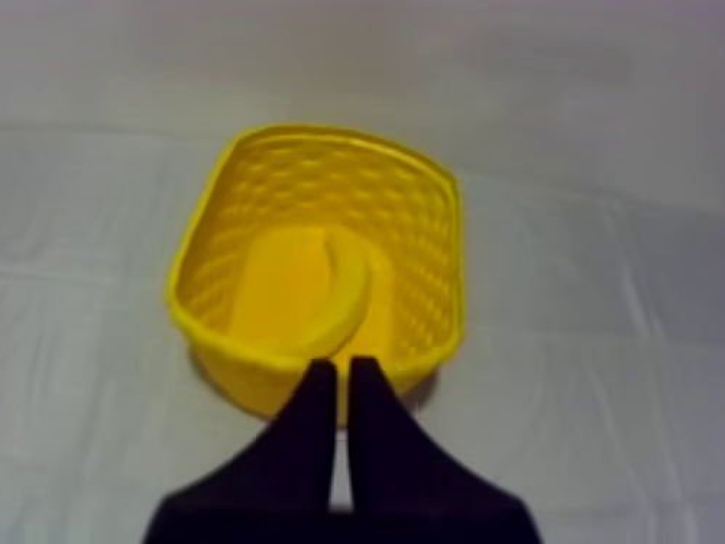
<question>delta depth the point at (609, 239) vs the point at (204, 235)?</question>
<answer>187 mm.</answer>
<question>So how far away from us is the point at (177, 219) in this picture?</question>
<answer>479 mm.</answer>
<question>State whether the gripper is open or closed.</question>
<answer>Nearly closed, with a narrow gap</answer>
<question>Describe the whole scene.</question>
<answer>A yellow basket with a woven-look texture sits on a pale, slightly wrinkled surface, with a yellow banana lying inside it. The dark tips of a gripper reach in from the bottom edge of the photo. The image is somewhat blurry, and nothing else stands out around the basket.</answer>
<question>Need depth of the banana at (340, 297) from the camera.</question>
<answer>433 mm.</answer>
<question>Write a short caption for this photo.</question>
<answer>A banana rests inside a yellow basket in front of a dark gripper.</answer>
